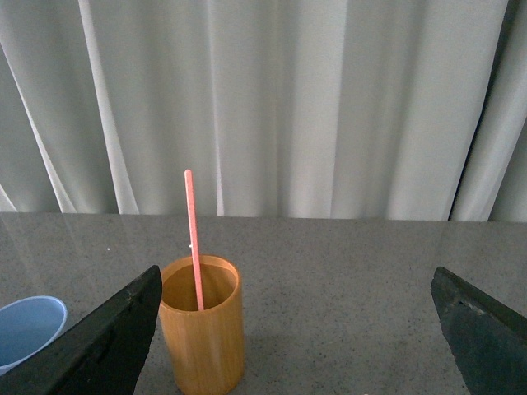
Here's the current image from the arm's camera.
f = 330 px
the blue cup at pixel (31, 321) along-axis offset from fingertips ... 15.1 centimeters
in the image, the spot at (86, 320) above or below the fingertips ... Below
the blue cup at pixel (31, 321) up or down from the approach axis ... Down
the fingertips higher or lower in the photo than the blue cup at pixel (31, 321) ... Higher
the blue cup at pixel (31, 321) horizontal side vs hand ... Left
